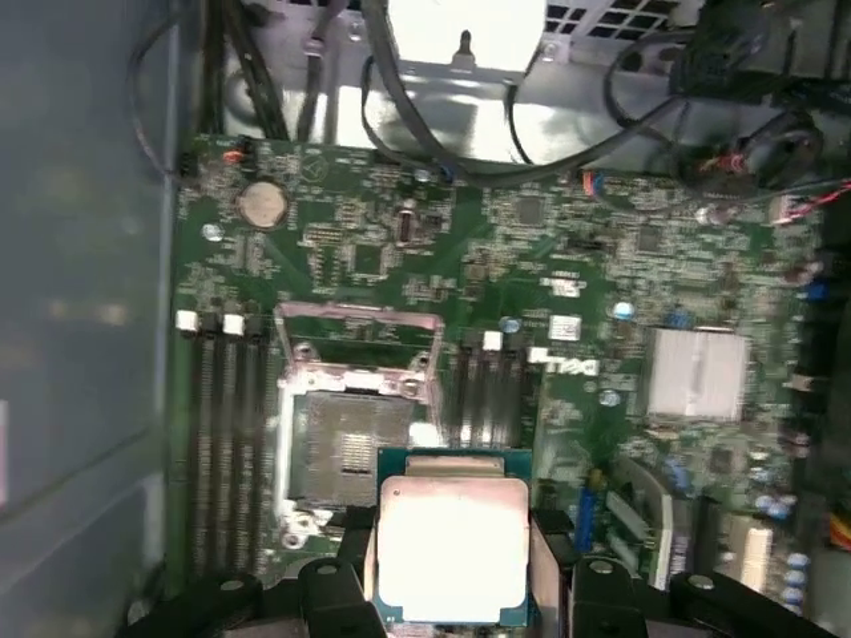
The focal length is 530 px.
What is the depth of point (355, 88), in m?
0.256
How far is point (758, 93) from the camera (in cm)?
19.3
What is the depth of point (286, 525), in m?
0.260
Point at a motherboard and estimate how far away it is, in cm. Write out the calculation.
Pixel: (370, 305)
Endpoints: (172, 362), (790, 378)
Size in pixels = sqrt((790 - 172)**2 + (378 - 362)**2) = 618 px
True size ~ 30.6 cm
Distance = focal length * true size / size in pixels = 530 * 30.6 / 618 = 26.2 cm
